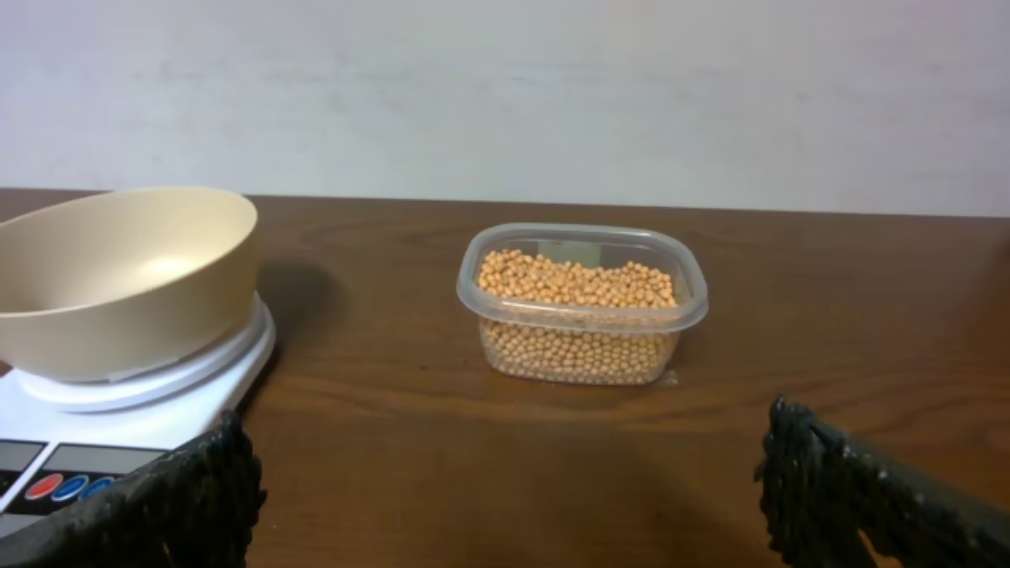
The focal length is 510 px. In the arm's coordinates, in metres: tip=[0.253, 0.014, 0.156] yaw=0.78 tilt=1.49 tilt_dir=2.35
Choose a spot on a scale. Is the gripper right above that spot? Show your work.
Scale: at (86, 431)
Spot straight below the gripper: below the picture
Gap right in the picture ≈ -0.233 m
Gap up in the picture ≈ 0.141 m
Picture right, in the arm's axes = (cos(yaw), sin(yaw)) = (cos(0.78), sin(0.78)) = (0.711, 0.703)
Picture up, in the arm's axes = (-sin(yaw), cos(yaw)) = (-0.703, 0.711)
Move = gap right · picture right + gap up · picture up = -0.233 · (0.711, 0.703) + 0.141 · (-0.703, 0.711) = (-0.265, -0.064) m
New position = tip + move = (0.253, 0.014) + (-0.265, -0.064) = (-0.012, -0.050) m
Distance to move = √((-0.265)² + (-0.064)²) = 0.273 m
Lined up (within 0.02 m)? 0.273 ≥ 0.02, so no
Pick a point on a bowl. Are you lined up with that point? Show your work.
Bowl: at (128, 262)
Spot straight below the gripper: below the picture
Gap right in the picture ≈ -0.275 m
Gap up in the picture ≈ 0.267 m
Picture right, in the arm's axes = (cos(yaw), sin(yaw)) = (cos(0.78), sin(0.78)) = (0.711, 0.703)
Picture up, in the arm's axes = (-sin(yaw), cos(yaw)) = (-0.703, 0.711)
Move = gap right · picture right + gap up · picture up = -0.275 · (0.711, 0.703) + 0.267 · (-0.703, 0.711) = (-0.383, -0.003) m
New position = tip + move = (0.253, 0.014) + (-0.383, -0.003) = (-0.130, 0.011) m
Distance to move = √((-0.383)² + (-0.003)²) = 0.383 m
Lined up (within 0.02 m)? 0.383 ≥ 0.02, so no
